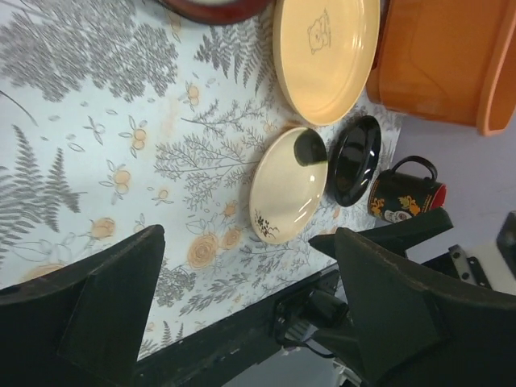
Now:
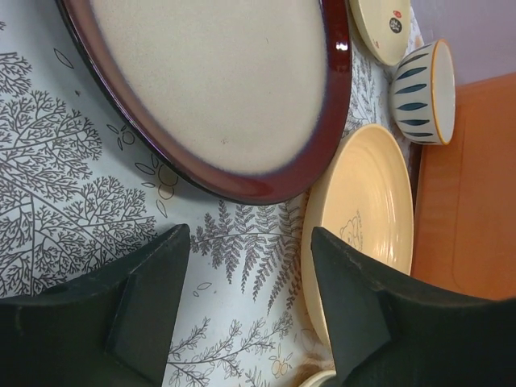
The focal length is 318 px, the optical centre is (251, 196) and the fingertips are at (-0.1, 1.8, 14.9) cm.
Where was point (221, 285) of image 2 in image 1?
[221, 79]
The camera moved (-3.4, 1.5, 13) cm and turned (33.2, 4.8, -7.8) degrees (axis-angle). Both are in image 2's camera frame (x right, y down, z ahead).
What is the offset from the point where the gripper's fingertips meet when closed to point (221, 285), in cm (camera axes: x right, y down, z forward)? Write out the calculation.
Same point in image 1: (221, 79)
Lens distortion: small
Without the rotation = (221, 79) rotated by (-33.2, -4.8, 7.8) degrees = (198, 264)
Disparity in x = 198 - 221 = -23 px
Pixels from centre = 198 - 251 = -53 px
Depth = (focal length * move right - pixels from centre * move ahead) / disparity = (318 * (-3.4) - (-53) * 13) / (-23) = (-1081.2 - (-689)) / (-23) = -392.2 / (-23) = 17.1 cm
Right of the camera = (x - centre x) * depth / focal length = (221 - 251) * 17.1 / 318 = -1.6 cm
Down from the camera = (y - centre y) * depth / focal length = (285 - 196) * 17.1 / 318 = 4.8 cm
From the fingertips = (right, down, depth) - fingertips = (-1.6, 4.8, 17.1) - (-0.1, 1.8, 14.9) = (-1.5, 3.0, 2.2) cm
Is that point where the fingertips would close? no
